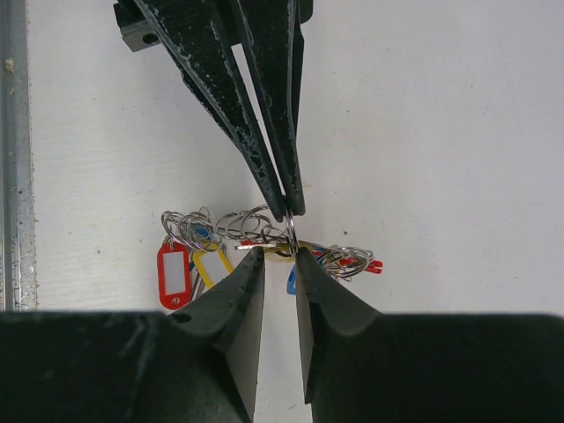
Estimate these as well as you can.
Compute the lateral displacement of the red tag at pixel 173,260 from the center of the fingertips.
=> 8.0 centimetres left
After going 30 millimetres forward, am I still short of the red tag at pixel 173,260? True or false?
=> true
